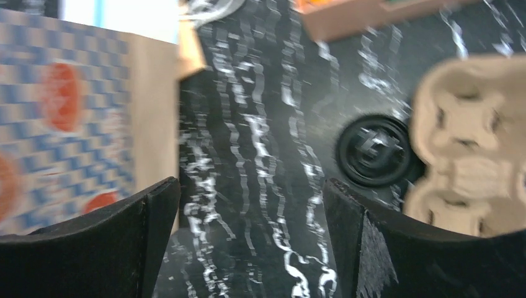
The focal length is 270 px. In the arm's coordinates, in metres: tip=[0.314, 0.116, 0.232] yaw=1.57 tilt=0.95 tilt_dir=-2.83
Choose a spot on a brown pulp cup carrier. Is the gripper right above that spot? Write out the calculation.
Brown pulp cup carrier: at (466, 198)
Where the gripper would land: (319, 167)
Error right in the picture ≈ 0.145 m
Error up in the picture ≈ -0.024 m
Picture right, in the arm's axes = (cos(yaw), sin(yaw)) = (cos(1.57), sin(1.57)) = (0.001, 1.000)
Picture up, in the arm's axes = (-sin(yaw), cos(yaw)) = (-1.000, 0.001)
Move = error right * picture right + error up * picture up = 0.145 * (0.001, 1.000) + (-0.024) * (-1.000, 0.001) = (0.024, 0.145) m
New position = tip + move = (0.314, 0.116) + (0.024, 0.145) = (0.338, 0.261) m
Distance to move = sqrt(0.024^2 + 0.145^2) = 0.147 m
Lined up (within 0.02 m)? 0.147 >= 0.02, so no
